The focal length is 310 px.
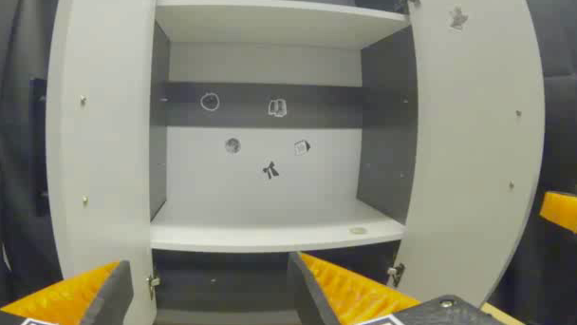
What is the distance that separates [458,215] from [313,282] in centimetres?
40.4

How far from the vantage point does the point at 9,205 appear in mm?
700

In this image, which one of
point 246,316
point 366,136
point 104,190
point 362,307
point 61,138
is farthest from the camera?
point 366,136

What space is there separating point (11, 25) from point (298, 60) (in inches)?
41.23

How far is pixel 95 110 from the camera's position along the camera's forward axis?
0.804ft

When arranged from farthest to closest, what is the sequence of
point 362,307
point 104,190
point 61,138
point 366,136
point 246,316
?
point 366,136
point 246,316
point 104,190
point 61,138
point 362,307

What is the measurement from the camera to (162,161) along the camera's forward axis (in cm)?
62.9

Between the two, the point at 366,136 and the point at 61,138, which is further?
the point at 366,136

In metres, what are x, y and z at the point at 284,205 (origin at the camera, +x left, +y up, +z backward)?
(0.008, -0.126, -0.773)

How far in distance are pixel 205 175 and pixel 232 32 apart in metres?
0.384

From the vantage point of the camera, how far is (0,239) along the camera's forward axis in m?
0.642

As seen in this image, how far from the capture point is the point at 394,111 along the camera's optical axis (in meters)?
0.632

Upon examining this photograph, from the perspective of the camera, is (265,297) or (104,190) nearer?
(104,190)

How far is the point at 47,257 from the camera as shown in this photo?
0.763 meters

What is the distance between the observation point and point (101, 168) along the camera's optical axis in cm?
26.8

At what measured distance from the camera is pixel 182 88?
65.5 centimetres

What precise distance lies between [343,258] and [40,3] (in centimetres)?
137.2

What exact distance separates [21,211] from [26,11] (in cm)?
83.5

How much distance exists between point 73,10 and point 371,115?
68.0cm

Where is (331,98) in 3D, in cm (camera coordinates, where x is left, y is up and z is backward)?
(-11.5, 18.1, -76.2)

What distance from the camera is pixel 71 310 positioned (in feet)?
0.274

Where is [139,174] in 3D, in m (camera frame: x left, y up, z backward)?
(0.219, -0.026, -0.412)

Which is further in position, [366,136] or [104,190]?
[366,136]
